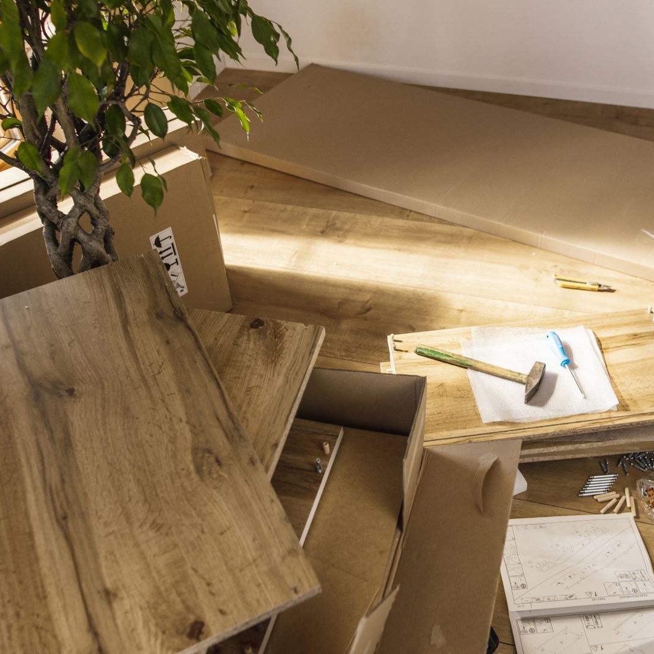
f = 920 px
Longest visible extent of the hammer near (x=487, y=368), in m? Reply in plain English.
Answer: Approximately 0.27m.
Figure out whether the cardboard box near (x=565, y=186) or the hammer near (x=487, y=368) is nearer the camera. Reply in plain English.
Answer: That would be the hammer.
